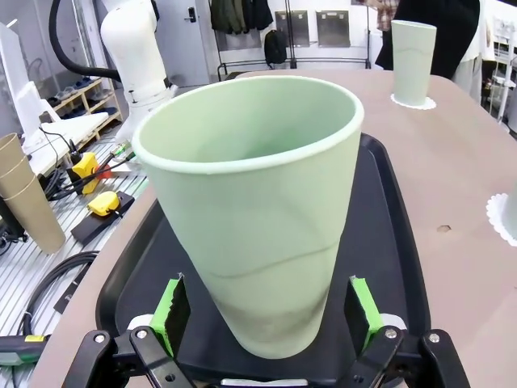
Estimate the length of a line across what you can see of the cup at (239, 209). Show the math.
Physical size ≈ 6.9 cm
Edge pixels: (157, 194), (342, 228)
Apparent size = √((342 - 157)² + (228 - 194)²) = 188 px
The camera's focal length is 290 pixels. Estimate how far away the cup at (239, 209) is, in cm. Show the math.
Depth = focal length · physical size / apparent size = 290 · 6.9 / 188 = 10.6 cm
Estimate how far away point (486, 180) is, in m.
0.295
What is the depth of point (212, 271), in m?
0.112
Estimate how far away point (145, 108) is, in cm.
63.1
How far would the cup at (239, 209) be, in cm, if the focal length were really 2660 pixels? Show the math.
Depth = focal length · physical size / apparent size = 2660 · 6.9 / 188 = 97.6 cm
